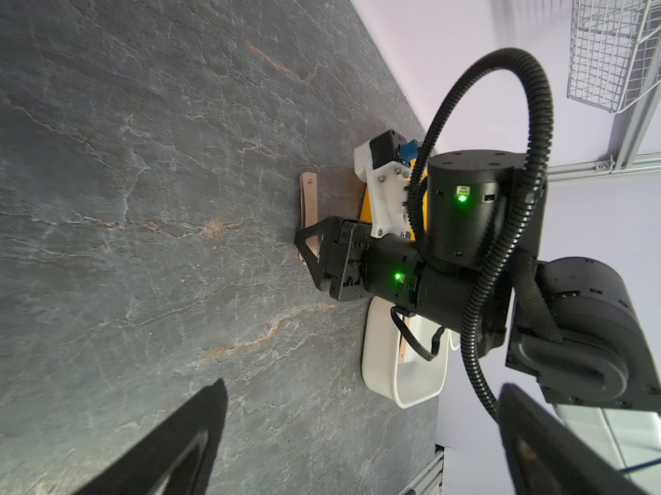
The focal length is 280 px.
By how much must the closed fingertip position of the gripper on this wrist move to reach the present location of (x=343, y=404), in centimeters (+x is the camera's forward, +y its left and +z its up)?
(29.3, -1.2, -15.5)

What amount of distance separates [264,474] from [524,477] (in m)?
0.284

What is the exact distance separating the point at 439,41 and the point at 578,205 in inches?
22.22

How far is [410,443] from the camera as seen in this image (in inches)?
22.29

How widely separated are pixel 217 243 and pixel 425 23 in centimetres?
47.1

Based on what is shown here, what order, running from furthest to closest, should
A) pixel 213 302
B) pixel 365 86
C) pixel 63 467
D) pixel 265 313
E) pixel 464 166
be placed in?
pixel 365 86 > pixel 265 313 > pixel 213 302 > pixel 63 467 > pixel 464 166

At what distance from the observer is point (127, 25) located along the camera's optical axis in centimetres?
20.0

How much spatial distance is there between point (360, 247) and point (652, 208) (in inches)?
32.50

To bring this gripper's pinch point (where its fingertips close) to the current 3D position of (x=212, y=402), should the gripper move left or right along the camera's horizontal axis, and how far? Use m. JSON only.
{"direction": "left", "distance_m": 0.045}

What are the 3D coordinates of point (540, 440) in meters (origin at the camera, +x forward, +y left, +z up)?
(0.069, -0.056, -0.048)

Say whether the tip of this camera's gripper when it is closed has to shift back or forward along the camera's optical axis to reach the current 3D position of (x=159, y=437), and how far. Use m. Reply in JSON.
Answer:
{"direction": "back", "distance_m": 0.022}

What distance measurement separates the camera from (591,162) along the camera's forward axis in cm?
66.6

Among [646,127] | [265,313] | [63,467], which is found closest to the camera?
[63,467]

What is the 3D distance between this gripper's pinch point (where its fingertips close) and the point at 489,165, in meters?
0.123

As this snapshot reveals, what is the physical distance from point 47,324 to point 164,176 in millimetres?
107

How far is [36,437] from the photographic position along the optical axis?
171mm

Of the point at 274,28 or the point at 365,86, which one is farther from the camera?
the point at 365,86

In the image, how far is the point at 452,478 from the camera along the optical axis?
0.731 meters

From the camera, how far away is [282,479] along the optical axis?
305mm

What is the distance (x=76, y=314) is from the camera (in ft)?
0.597

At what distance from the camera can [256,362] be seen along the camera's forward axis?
279 millimetres

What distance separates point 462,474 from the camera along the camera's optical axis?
28.27 inches

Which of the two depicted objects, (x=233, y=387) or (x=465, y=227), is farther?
(x=233, y=387)

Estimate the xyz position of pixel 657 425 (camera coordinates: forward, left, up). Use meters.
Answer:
(0.142, -0.184, -0.094)

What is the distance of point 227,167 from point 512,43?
1.700 ft

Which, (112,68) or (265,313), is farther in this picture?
(265,313)

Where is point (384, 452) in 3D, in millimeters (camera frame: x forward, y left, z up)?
(479, -96, -333)
